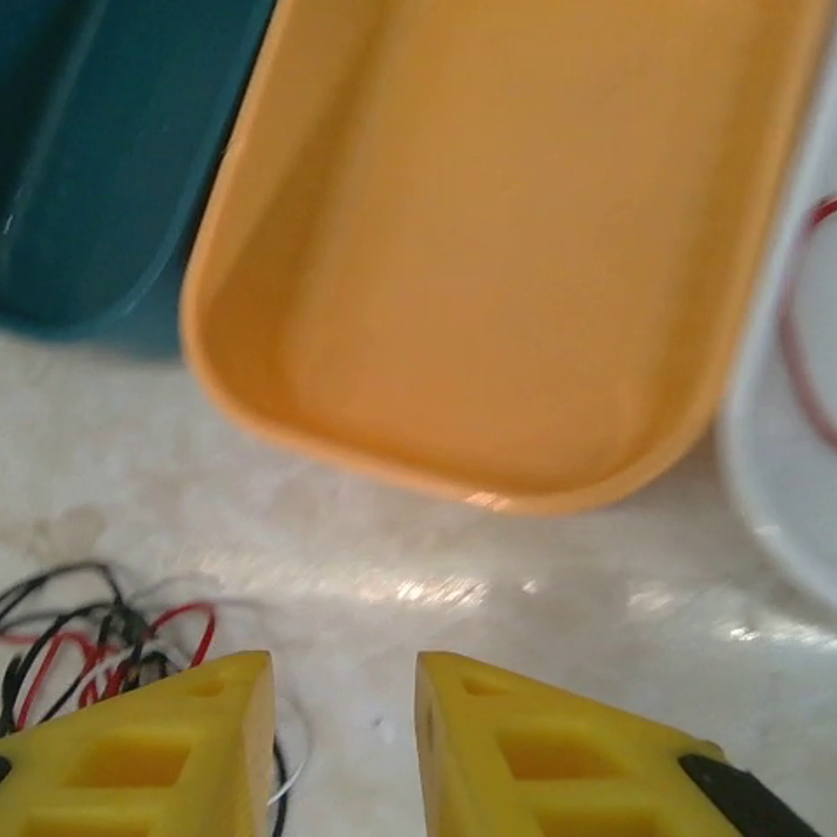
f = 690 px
Question: Tapping the white tray at (829, 523) on its left edge sends it which way, away from the centre or toward the centre of the image? Return JSON.
Answer: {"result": "away from the centre"}

Question: As a diptych made by cutting this image in two, which panel omits the part of the white tray at (829, 523), left or right? Return JSON.
Answer: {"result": "left"}

